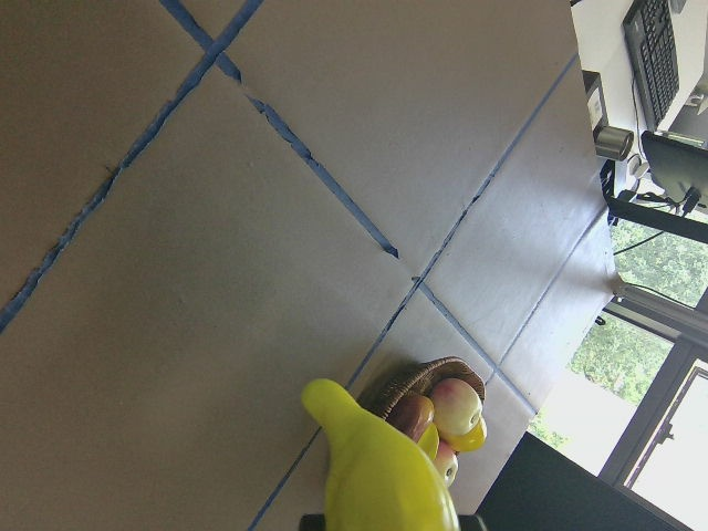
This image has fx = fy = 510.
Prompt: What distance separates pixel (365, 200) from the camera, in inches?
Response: 21.1

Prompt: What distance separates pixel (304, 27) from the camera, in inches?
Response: 16.0

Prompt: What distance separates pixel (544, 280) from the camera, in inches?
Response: 38.2

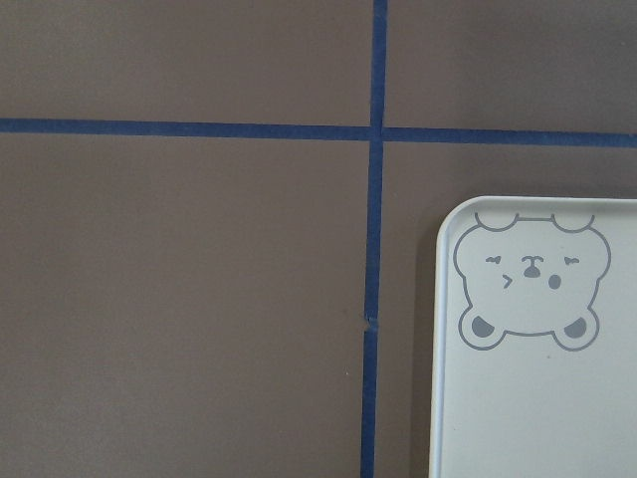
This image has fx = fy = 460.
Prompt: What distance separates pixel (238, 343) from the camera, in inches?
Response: 13.1

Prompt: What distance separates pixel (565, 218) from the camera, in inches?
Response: 13.0

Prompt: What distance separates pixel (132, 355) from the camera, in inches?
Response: 13.1

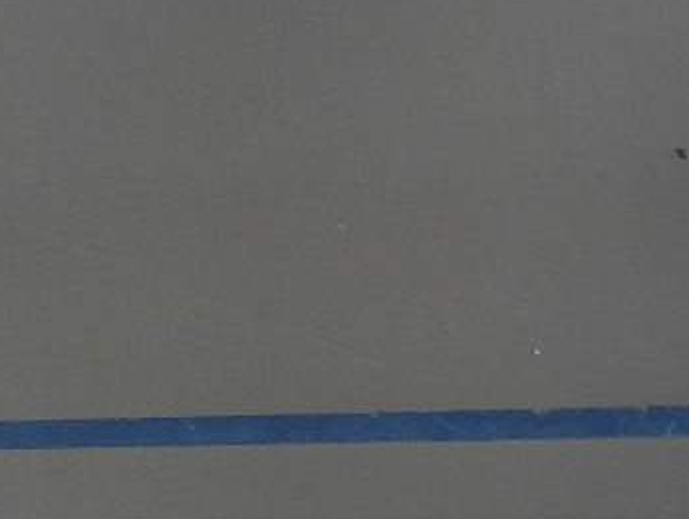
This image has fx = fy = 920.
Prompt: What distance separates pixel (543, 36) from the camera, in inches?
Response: 12.5

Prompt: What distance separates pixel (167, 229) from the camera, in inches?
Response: 12.5

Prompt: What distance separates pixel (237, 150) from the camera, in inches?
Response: 12.6

